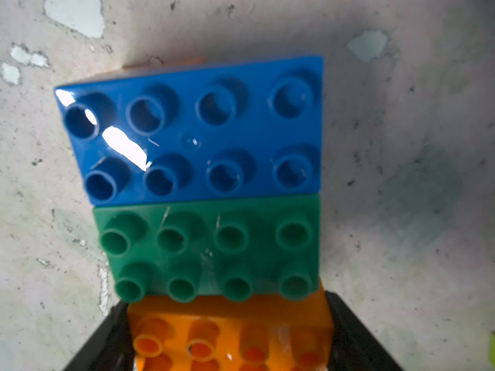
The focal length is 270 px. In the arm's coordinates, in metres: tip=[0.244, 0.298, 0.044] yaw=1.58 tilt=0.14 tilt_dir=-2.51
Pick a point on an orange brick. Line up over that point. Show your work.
Orange brick: at (228, 340)
Going straight down, the gripper lands at: (223, 306)
Error right in the image ≈ 0.003 m
Error up in the image ≈ 0.002 m
Image right, in the arm's axes = (cos(yaw), sin(yaw)) = (cos(1.58), sin(1.58)) = (-0.009, 1.000)
Image up, in the arm's axes = (-sin(yaw), cos(yaw)) = (-1.000, -0.009)
Move = error right * image right + error up * image up = 0.003 * (-0.009, 1.000) + 0.002 * (-1.000, -0.009) = (-0.002, 0.003) m
New position = tip + move = (0.244, 0.298) + (-0.002, 0.003) = (0.242, 0.301) m
Length of the move = sqrt((-0.002)^2 + 0.003^2) = 0.004 m
Already lined up (within 0.02 m)? 0.004 < 0.02, so yes
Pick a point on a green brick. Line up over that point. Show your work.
Green brick: at (207, 248)
Going straight down, the gripper lands at: (223, 306)
Error right in the image ≈ -0.004 m
Error up in the image ≈ 0.031 m
Image right, in the arm's axes = (cos(yaw), sin(yaw)) = (cos(1.58), sin(1.58)) = (-0.009, 1.000)
Image up, in the arm's axes = (-sin(yaw), cos(yaw)) = (-1.000, -0.009)
Move = error right * image right + error up * image up = -0.004 * (-0.009, 1.000) + 0.031 * (-1.000, -0.009) = (-0.031, -0.004) m
New position = tip + move = (0.244, 0.298) + (-0.031, -0.004) = (0.213, 0.294) m
Length of the move = sqrt((-0.031)^2 + (-0.004)^2) = 0.031 m
Already lined up (within 0.02 m)? 0.031 >= 0.02, so no
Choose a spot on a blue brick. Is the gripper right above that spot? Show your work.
Blue brick: at (191, 131)
Going straight down, the gripper lands at: (223, 306)
Error right in the image ≈ -0.007 m
Error up in the image ≈ 0.062 m
Image right, in the arm's axes = (cos(yaw), sin(yaw)) = (cos(1.58), sin(1.58)) = (-0.009, 1.000)
Image up, in the arm's axes = (-sin(yaw), cos(yaw)) = (-1.000, -0.009)
Move = error right * image right + error up * image up = -0.007 * (-0.009, 1.000) + 0.062 * (-1.000, -0.009) = (-0.062, -0.008) m
New position = tip + move = (0.244, 0.298) + (-0.062, -0.008) = (0.182, 0.290) m
Length of the move = sqrt((-0.062)^2 + (-0.008)^2) = 0.063 m
Lined up (within 0.02 m)? 0.063 >= 0.02, so no
